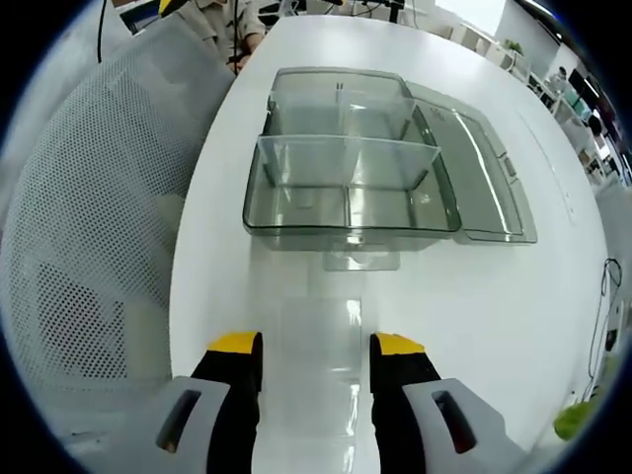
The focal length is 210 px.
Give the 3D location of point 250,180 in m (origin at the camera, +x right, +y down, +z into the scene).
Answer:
(-0.034, -0.032, 0.100)

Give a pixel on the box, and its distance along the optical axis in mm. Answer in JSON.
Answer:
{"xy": [297, 230], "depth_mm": 94}

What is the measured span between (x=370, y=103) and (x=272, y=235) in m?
0.121

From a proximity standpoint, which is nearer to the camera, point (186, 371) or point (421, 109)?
point (186, 371)

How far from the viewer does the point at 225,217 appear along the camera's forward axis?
14.6 centimetres

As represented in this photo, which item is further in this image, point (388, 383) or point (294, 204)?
point (294, 204)

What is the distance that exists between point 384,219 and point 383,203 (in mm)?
13

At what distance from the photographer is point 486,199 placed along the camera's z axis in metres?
0.123

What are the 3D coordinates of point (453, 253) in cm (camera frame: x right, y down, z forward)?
(10.5, 0.9, 13.6)

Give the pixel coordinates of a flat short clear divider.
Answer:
(321, 366)

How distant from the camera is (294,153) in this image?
117 mm

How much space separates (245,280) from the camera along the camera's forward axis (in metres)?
0.132

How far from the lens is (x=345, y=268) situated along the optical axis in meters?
0.095

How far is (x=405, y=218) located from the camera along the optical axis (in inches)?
5.62

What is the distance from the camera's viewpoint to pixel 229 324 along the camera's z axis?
123 mm

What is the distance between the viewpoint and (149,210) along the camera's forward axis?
0.140 metres

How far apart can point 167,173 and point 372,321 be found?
0.723 ft

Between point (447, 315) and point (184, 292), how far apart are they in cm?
19.3

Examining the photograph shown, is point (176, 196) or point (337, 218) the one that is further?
point (176, 196)

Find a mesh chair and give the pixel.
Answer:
(90,248)
